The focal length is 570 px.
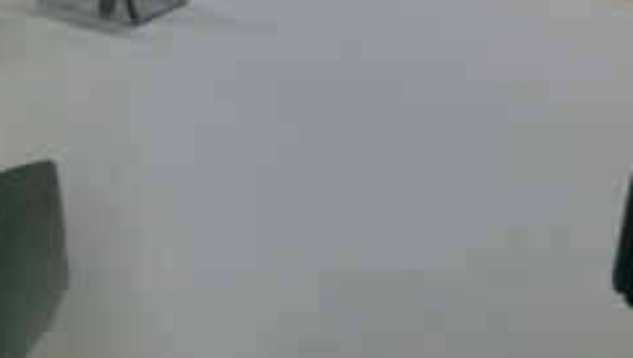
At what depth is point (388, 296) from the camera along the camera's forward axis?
0.194m

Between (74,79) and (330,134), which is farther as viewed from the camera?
(74,79)

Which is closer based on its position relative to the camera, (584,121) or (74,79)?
(584,121)

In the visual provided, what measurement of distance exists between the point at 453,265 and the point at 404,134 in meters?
0.083

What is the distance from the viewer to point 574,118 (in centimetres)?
27.1

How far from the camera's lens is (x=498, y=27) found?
1.171 feet

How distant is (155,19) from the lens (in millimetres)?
404

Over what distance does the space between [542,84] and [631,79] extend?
0.044 metres

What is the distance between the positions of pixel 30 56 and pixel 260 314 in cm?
27.5

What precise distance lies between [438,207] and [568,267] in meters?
0.051

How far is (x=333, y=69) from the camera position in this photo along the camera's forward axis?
323 mm

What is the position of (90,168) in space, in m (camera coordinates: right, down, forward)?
(-0.106, -0.005, 0.261)

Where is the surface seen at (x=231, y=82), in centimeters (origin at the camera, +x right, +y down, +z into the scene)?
(-4.9, -5.5, 31.9)

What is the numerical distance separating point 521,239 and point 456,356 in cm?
5.8

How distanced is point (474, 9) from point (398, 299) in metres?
0.257

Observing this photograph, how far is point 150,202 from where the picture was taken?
9.37 inches

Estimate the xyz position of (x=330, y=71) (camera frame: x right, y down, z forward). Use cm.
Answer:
(0.8, -6.1, 32.2)

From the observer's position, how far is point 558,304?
18.8cm

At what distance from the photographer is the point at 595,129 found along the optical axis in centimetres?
26.3

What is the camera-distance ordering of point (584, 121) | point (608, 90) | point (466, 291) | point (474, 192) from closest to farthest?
point (466, 291) → point (474, 192) → point (584, 121) → point (608, 90)

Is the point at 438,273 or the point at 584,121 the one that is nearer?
the point at 438,273

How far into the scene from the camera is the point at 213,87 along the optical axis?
31.5 cm

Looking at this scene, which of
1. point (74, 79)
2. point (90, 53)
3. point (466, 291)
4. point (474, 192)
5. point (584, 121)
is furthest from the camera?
point (90, 53)
